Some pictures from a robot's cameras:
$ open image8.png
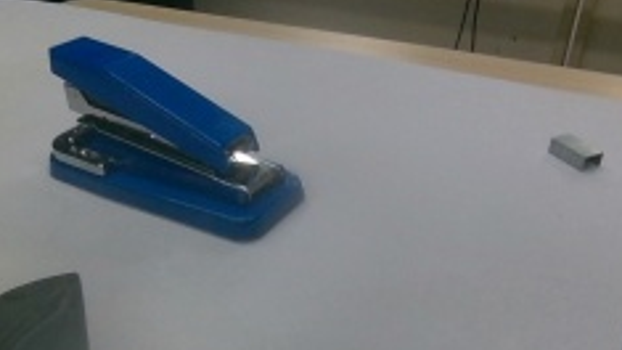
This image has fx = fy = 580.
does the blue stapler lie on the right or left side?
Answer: left
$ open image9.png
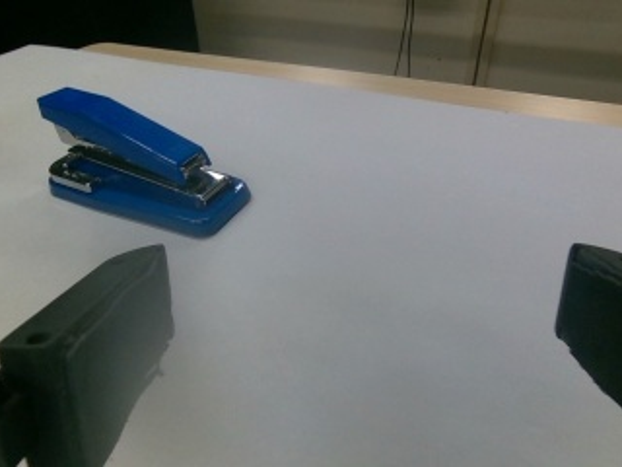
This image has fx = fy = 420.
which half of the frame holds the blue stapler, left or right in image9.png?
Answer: left
